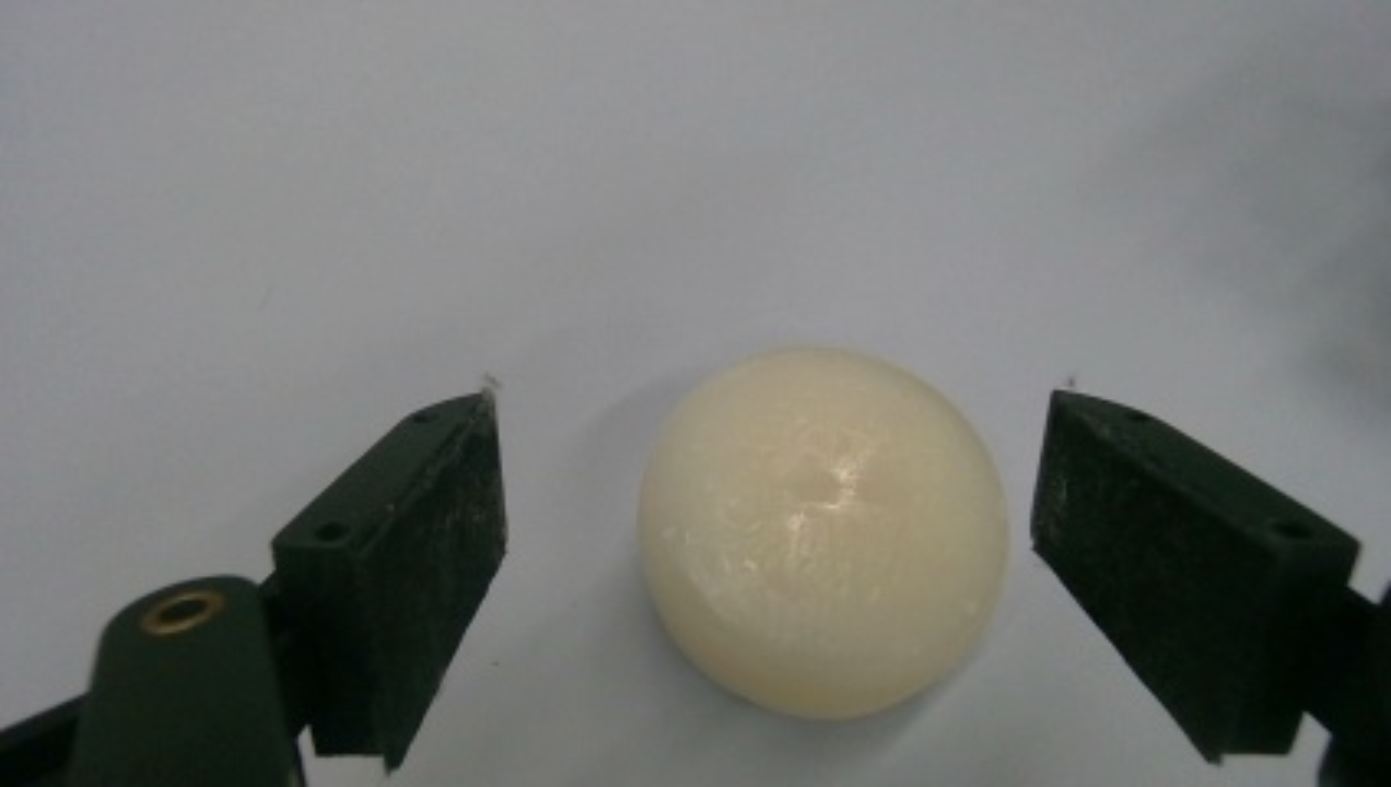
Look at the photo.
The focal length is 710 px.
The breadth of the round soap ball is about 6 cm.
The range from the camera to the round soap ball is 12 cm.
